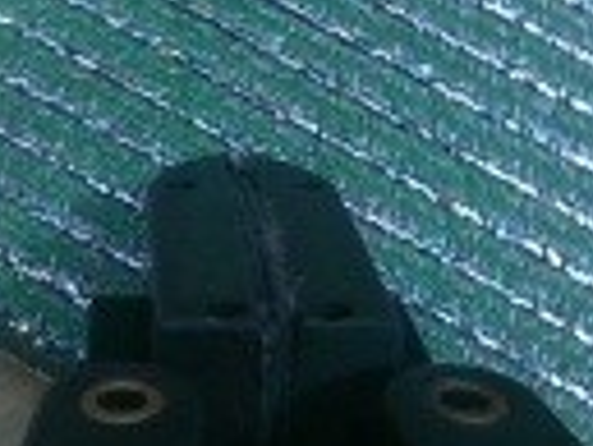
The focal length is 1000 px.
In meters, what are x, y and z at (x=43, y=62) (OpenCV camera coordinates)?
(-0.034, -0.021, 0.129)

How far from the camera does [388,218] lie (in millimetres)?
132

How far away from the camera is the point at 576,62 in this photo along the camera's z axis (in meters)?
0.140

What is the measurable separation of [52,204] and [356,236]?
0.048 metres

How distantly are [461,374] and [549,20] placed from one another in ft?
0.249

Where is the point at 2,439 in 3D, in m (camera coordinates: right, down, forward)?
(-0.036, 0.027, 0.119)

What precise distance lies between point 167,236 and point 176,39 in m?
0.050

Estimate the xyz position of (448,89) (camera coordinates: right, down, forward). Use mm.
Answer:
(19, -18, 136)

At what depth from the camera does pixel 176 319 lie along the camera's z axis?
7.9 cm

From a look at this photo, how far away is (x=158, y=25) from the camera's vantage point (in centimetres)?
13.3

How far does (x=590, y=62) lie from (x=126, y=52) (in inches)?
2.44

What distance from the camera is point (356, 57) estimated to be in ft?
0.445

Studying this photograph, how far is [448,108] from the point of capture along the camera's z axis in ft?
0.445

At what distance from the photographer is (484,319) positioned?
0.130 meters

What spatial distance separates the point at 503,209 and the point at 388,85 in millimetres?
22

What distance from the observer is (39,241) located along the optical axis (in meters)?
0.122

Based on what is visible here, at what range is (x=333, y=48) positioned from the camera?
135 millimetres
